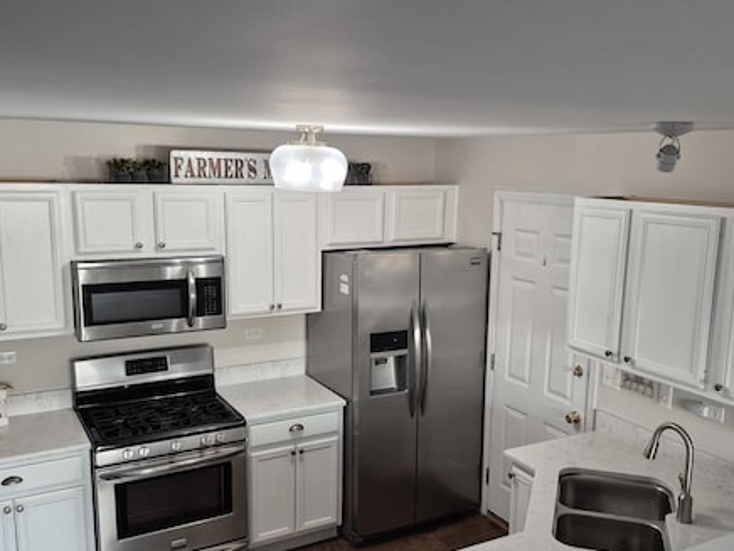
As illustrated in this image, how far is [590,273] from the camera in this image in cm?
332

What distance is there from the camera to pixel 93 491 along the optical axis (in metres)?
3.66

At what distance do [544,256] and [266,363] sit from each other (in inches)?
74.2

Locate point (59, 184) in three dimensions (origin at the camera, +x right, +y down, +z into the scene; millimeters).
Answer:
(-1526, -450, 3660)

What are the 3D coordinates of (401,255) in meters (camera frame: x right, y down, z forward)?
(0.21, -0.12, 4.28)

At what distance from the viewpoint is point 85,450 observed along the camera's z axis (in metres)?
3.62

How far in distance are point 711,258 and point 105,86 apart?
2.26 meters

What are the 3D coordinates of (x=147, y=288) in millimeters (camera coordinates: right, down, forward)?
(-1178, 75, 3914)

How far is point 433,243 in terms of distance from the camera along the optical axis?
484 cm

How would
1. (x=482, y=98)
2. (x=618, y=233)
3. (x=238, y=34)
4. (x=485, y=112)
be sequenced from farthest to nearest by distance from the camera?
(x=618, y=233)
(x=485, y=112)
(x=482, y=98)
(x=238, y=34)

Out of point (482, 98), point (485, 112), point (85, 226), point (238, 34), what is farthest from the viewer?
point (85, 226)

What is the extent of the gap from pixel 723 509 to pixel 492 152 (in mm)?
2518

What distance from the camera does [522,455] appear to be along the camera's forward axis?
11.1 feet

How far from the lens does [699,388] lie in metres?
2.82

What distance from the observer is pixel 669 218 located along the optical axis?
291cm

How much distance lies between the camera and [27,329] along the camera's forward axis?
3.66 meters

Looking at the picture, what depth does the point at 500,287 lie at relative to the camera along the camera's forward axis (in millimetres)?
4510

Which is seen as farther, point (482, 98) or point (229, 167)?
point (229, 167)

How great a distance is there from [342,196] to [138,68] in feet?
10.7

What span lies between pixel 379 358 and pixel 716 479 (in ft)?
6.37

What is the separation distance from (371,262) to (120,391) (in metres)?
1.62

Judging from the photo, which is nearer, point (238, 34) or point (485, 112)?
point (238, 34)

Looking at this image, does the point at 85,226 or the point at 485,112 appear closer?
the point at 485,112
